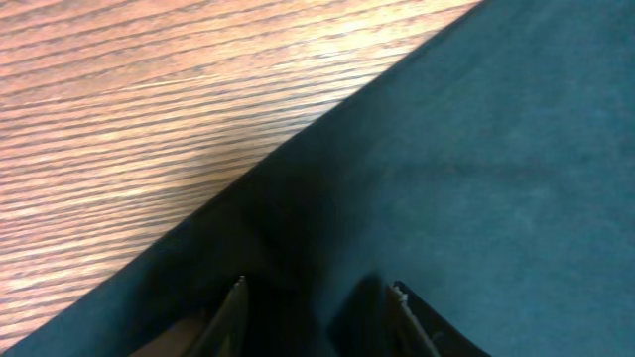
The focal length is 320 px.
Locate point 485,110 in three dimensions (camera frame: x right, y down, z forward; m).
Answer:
(0.062, -0.026, 0.120)

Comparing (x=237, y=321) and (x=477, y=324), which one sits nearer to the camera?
(x=237, y=321)

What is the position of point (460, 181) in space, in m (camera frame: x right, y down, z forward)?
(0.051, 0.001, 0.116)

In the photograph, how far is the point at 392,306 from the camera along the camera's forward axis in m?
0.086

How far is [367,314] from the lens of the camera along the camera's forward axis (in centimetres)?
10.8

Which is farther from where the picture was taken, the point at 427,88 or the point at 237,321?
the point at 427,88

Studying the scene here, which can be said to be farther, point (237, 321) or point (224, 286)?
point (224, 286)

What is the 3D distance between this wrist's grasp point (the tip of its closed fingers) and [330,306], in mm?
16

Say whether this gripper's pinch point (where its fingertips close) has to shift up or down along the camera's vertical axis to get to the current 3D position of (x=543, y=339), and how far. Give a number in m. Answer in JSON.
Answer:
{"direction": "down", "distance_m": 0.022}

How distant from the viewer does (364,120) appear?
0.117m

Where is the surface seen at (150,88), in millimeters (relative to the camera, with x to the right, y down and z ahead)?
(-62, -33, 118)

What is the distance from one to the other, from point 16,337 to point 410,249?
13.6 cm

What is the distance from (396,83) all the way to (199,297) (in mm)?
102

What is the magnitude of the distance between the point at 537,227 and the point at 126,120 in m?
0.154

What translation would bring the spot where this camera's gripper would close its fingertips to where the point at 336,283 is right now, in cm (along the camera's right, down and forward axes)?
(0.7, 0.1, 1.3)

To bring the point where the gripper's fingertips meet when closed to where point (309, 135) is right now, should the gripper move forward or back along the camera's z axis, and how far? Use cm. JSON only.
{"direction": "forward", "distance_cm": 2.1}

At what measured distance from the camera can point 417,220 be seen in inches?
4.44

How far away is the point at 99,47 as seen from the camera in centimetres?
12.0

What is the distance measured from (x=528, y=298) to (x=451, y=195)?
45mm

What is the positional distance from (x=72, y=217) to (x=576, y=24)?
0.201m

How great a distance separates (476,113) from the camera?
0.120m

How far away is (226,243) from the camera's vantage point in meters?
0.109

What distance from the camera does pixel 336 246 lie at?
110mm

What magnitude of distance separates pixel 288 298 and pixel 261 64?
3.31 inches

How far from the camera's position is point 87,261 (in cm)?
11.1
